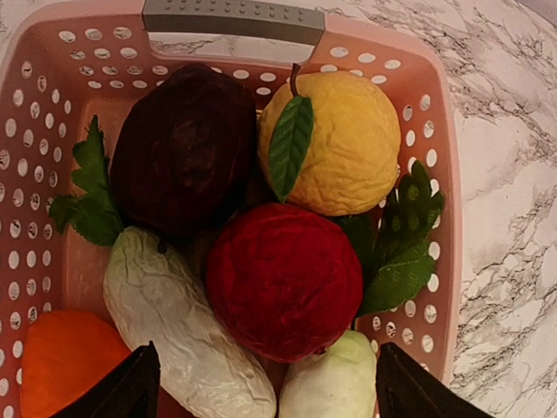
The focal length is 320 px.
To line up with the yellow fruit @ (343, 142), should the gripper head left or head right? -> right
Taking the pink lattice basket @ (15, 156) as the fixed target, in which direction, right or left, must the red ball travel within the frame? -> left
Answer up or down. In the frame, which way is the red ball from the pink lattice basket @ (15, 156)? -> down
To get the red ball onto the yellow fruit @ (343, 142), is the required image direction down or up? -> up
